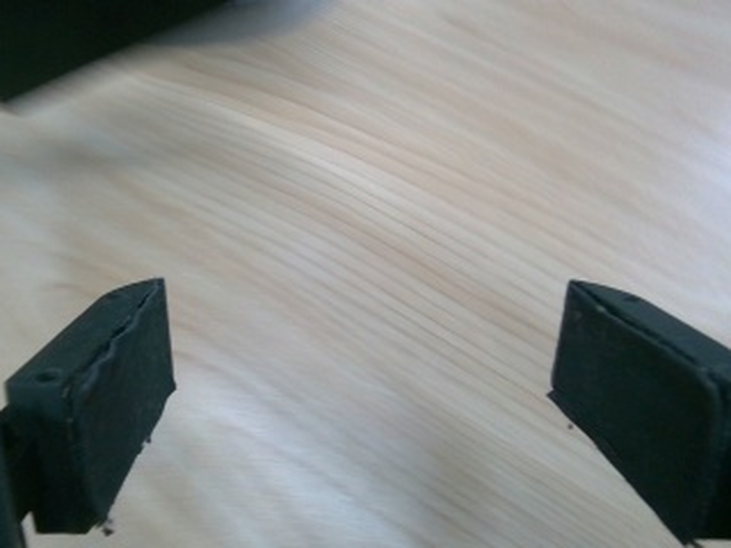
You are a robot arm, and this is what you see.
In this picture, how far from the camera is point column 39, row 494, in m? ~0.060 m
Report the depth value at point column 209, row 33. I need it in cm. ~21.5 cm
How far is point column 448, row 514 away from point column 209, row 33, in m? ~0.210 m
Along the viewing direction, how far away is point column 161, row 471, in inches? ~4.5 in
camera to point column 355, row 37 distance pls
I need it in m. ~0.232 m
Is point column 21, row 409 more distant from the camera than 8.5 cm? no
